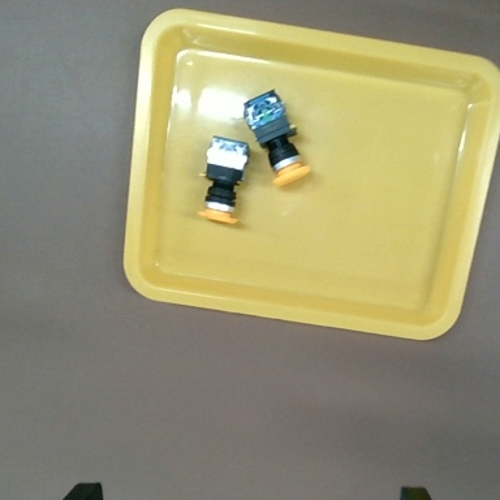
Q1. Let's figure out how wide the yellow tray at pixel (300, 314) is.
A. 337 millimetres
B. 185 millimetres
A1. A

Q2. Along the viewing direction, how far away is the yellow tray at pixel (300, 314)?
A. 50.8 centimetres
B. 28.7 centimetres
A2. A

